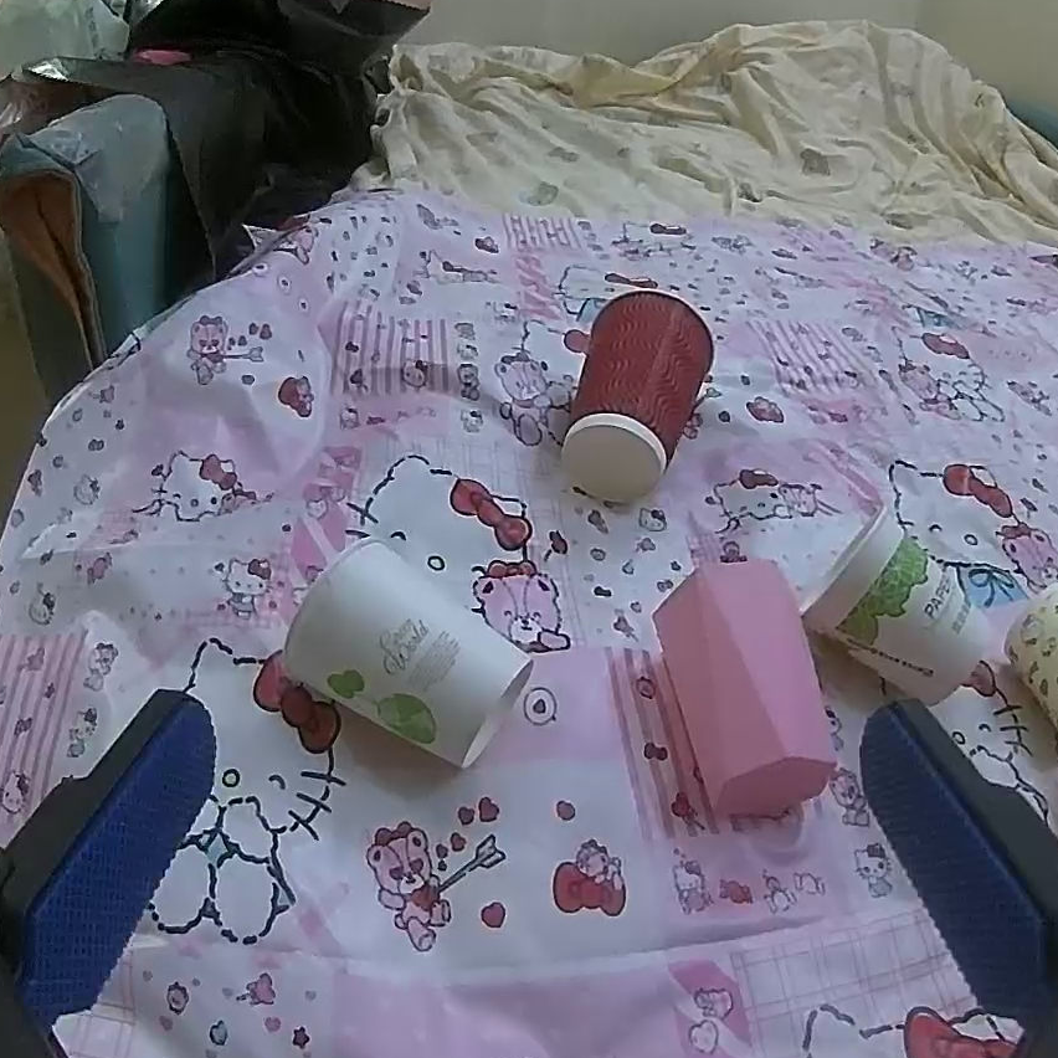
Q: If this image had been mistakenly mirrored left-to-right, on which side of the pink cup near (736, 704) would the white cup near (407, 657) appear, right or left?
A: Right
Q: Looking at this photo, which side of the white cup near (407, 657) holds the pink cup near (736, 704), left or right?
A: Right
